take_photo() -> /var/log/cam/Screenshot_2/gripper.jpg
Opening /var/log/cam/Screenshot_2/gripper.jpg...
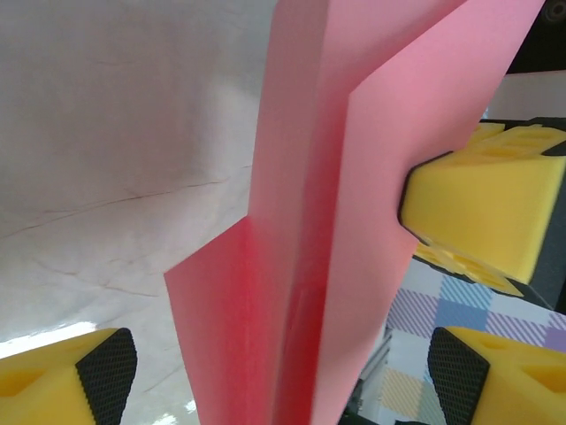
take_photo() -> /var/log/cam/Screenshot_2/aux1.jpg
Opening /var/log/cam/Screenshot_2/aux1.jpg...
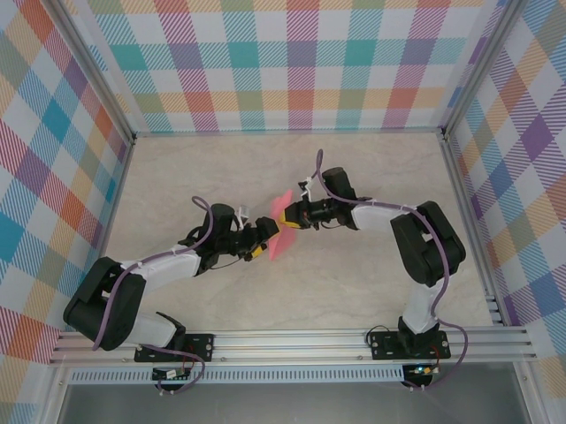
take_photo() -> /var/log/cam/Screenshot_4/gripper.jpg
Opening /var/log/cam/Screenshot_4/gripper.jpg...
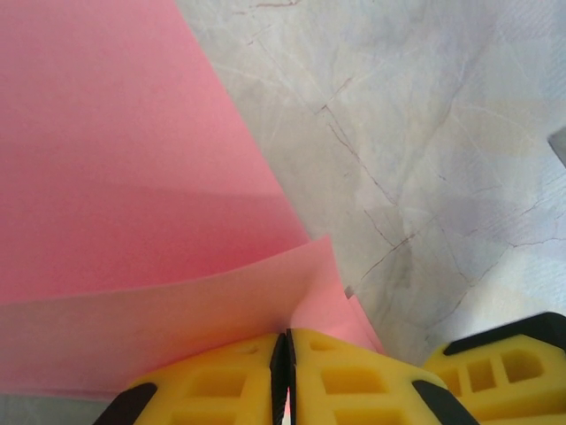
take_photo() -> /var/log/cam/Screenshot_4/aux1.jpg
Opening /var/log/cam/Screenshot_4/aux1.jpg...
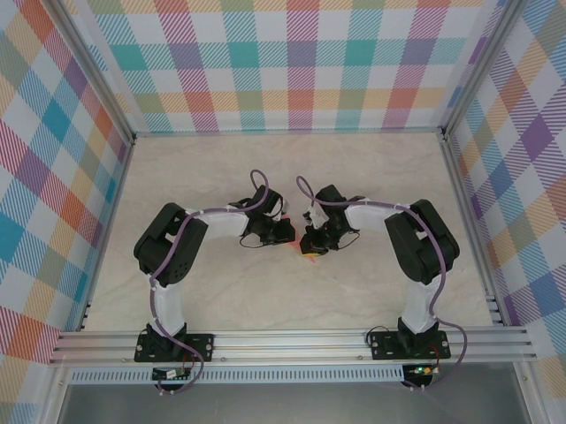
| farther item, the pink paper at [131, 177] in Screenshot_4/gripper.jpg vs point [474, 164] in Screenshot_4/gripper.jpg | point [474, 164] in Screenshot_4/gripper.jpg |
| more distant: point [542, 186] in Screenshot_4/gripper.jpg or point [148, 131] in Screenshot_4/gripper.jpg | point [542, 186] in Screenshot_4/gripper.jpg |
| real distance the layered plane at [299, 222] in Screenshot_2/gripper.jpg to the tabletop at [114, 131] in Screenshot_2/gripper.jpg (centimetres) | 9.6 |
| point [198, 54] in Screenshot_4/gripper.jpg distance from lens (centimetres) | 6.3 |
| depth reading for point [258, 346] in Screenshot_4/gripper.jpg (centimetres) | 7.7 |
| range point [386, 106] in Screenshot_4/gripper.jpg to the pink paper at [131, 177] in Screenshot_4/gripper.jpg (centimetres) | 7.1 |
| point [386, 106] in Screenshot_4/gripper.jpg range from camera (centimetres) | 9.8 |
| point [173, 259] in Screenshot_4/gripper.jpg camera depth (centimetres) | 6.6 |
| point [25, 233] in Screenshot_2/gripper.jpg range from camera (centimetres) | 11.5 |
